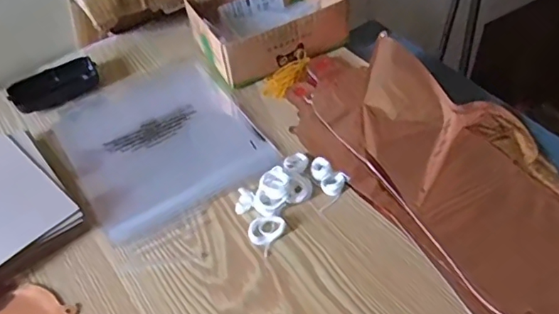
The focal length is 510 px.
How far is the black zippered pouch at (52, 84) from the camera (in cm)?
66.3
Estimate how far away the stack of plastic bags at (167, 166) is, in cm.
60.2
